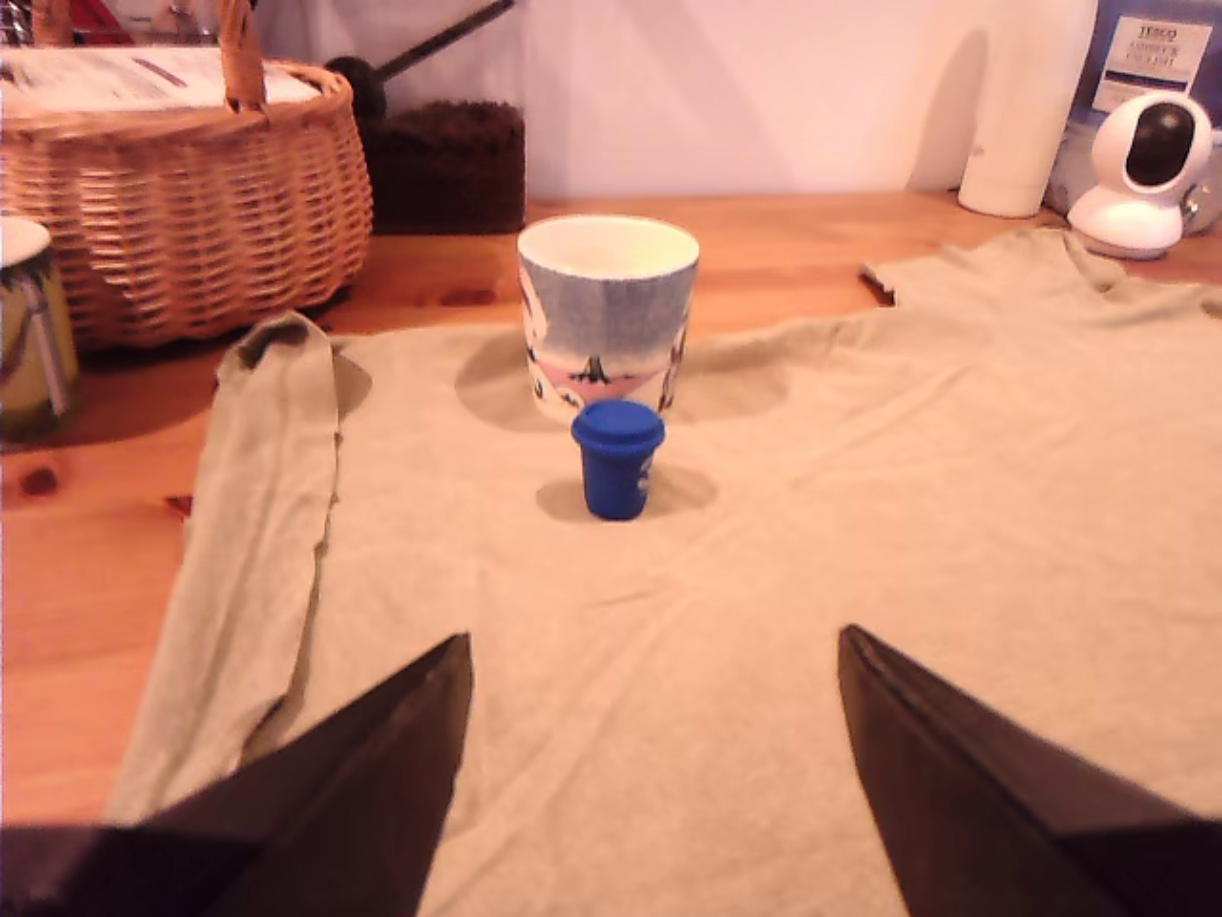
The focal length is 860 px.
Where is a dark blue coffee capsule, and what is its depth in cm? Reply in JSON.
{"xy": [615, 459], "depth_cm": 32.0}
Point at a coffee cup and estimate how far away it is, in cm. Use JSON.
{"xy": [610, 318], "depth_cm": 36.5}
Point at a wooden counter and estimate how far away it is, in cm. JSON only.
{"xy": [77, 554], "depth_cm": 31.1}
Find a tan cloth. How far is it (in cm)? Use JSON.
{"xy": [764, 575], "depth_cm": 31.6}
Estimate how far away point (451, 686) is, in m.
0.12
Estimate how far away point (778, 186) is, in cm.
77.9
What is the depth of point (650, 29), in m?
0.68
